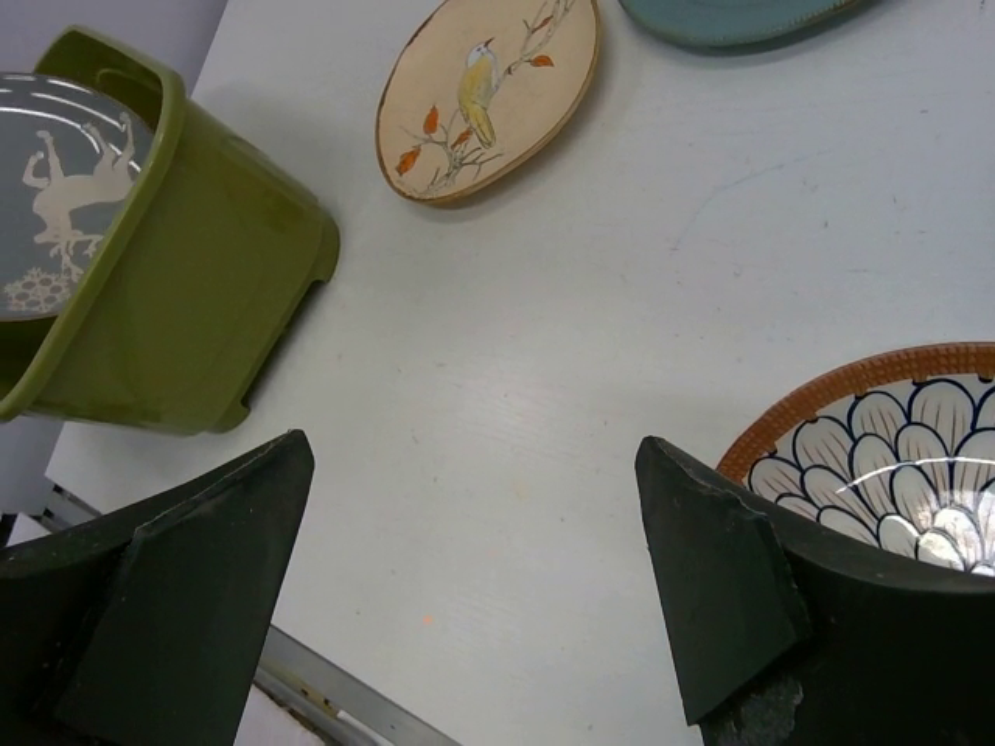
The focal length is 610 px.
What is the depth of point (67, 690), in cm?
6.7
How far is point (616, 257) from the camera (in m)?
0.37
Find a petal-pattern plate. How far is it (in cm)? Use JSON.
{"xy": [879, 451], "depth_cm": 25.4}
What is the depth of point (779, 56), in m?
0.34
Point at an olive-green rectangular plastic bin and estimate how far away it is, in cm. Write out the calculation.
Location: (212, 255)
Edges: (149, 428), (195, 105)
Apparent size = sqrt((195 - 149)^2 + (428 - 105)^2) = 326 px
Real size ≈ 23.7 cm
Depth = focal length * real size / apparent size = 610 * 23.7 / 326 = 44.3 cm
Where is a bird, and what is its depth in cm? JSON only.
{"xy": [482, 78], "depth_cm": 46.2}
